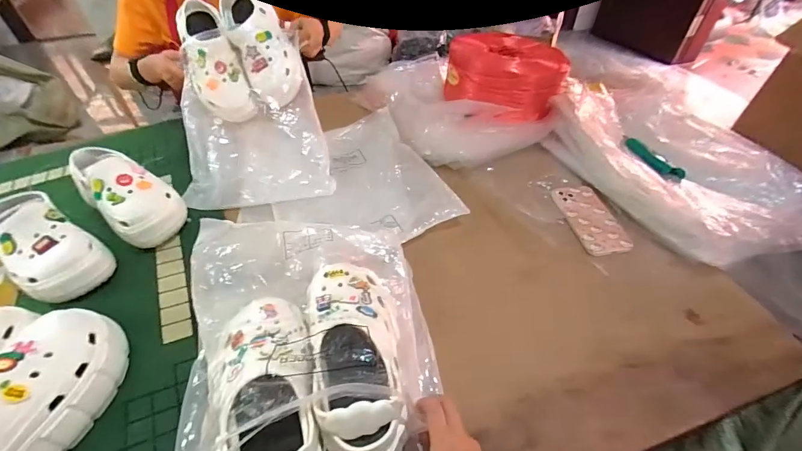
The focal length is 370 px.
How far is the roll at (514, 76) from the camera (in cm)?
91.8
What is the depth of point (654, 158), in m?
0.73
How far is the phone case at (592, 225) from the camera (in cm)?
67.5
